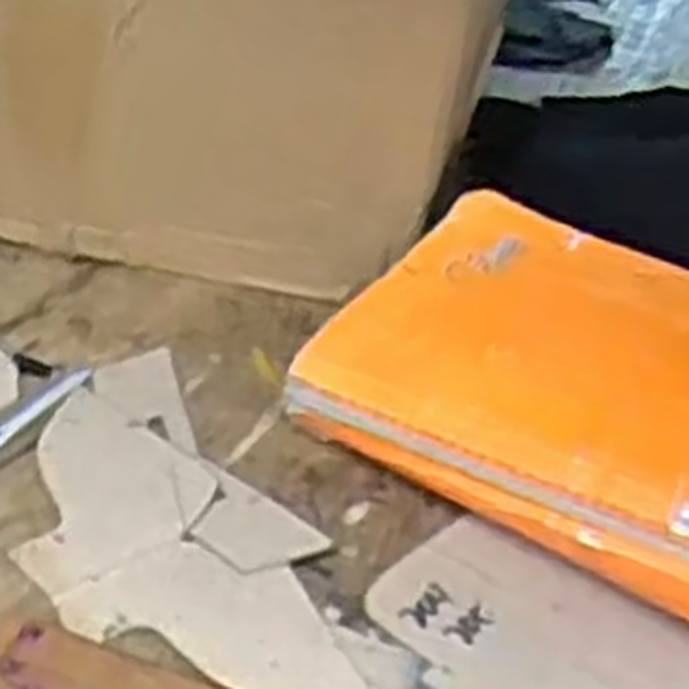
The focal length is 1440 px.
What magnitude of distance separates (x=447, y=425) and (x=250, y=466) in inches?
3.35

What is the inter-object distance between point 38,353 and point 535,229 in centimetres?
22.1

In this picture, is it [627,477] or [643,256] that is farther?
[643,256]

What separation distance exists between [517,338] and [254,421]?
11.2 cm

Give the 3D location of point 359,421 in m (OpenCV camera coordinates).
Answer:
(0.005, 0.029, 0.551)

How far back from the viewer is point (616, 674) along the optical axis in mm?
492

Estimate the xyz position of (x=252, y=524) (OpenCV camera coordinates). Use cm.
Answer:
(-3.4, 6.6, 53.3)

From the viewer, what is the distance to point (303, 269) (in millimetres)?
669

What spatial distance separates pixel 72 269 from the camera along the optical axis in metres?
0.676

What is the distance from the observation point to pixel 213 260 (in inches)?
26.53

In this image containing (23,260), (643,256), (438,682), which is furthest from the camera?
(23,260)

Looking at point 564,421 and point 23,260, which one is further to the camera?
point 23,260

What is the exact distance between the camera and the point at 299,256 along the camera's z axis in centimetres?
66.6

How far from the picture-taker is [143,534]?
1.715 feet

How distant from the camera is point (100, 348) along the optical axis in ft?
2.052

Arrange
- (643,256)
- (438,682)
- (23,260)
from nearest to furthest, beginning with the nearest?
(438,682)
(643,256)
(23,260)

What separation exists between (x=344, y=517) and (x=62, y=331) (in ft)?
0.554

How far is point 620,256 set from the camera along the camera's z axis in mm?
605

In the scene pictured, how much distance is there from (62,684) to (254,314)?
24.0cm

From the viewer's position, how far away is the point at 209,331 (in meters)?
0.650

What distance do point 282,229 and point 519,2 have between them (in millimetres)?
406

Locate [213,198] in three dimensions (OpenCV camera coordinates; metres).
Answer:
(-0.060, -0.066, 0.650)

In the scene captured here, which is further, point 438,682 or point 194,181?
point 194,181
